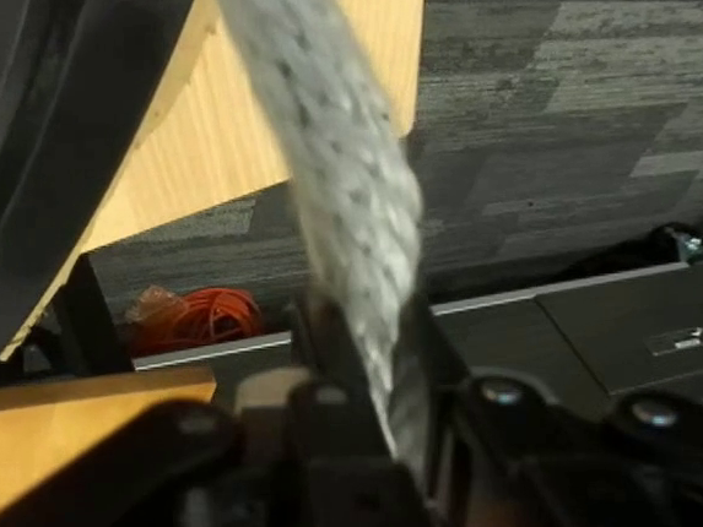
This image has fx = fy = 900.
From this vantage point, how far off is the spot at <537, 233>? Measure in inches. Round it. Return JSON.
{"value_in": 85}
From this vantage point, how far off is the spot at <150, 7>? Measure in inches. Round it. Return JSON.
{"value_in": 8}
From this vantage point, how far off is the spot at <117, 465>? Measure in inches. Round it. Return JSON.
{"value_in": 4}
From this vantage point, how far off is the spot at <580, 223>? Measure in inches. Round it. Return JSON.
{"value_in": 87}
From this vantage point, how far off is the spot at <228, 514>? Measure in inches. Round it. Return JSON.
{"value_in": 5}
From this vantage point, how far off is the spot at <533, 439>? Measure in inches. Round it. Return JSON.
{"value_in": 5}
